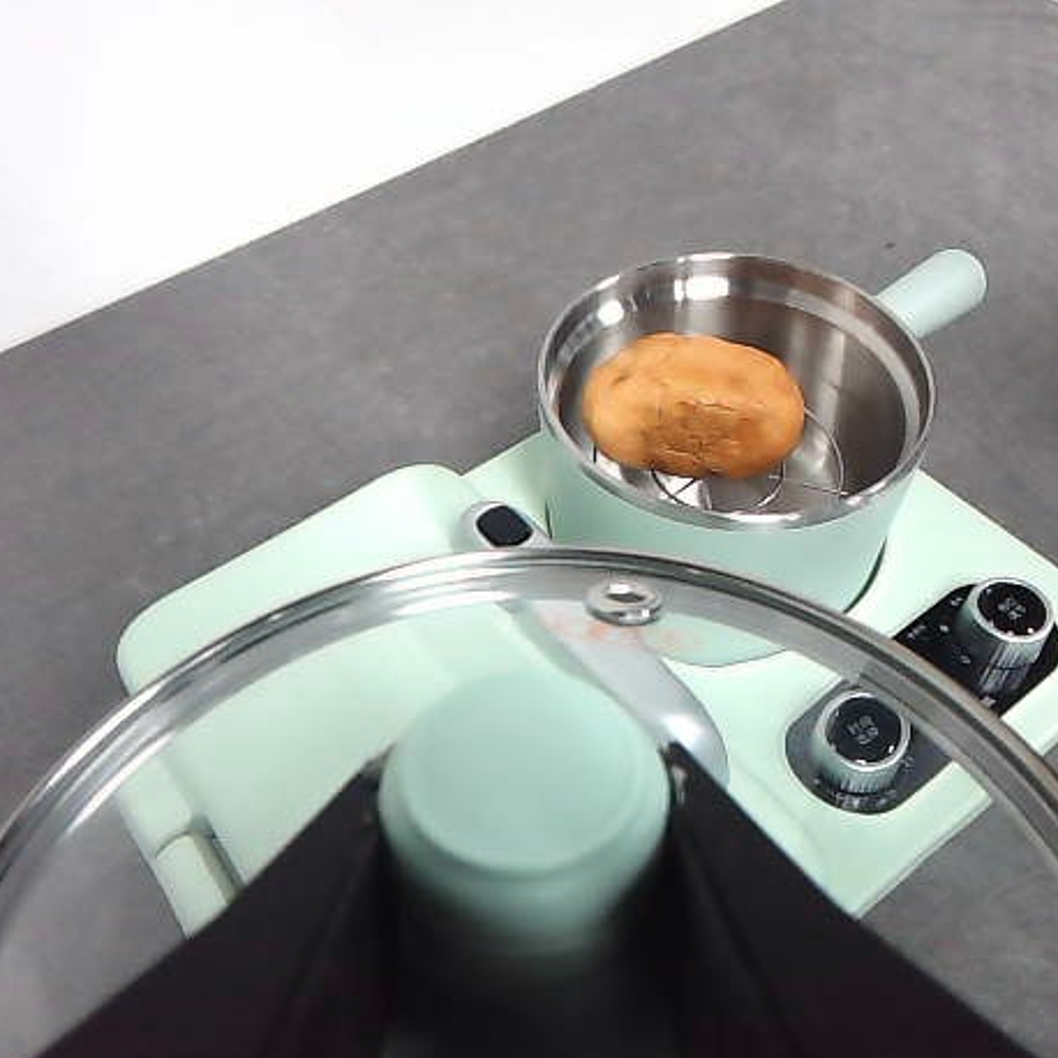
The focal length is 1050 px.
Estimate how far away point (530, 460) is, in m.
0.518
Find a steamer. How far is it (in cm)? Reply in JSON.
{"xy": [740, 416], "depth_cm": 42.7}
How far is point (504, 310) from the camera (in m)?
0.675
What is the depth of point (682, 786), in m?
0.107
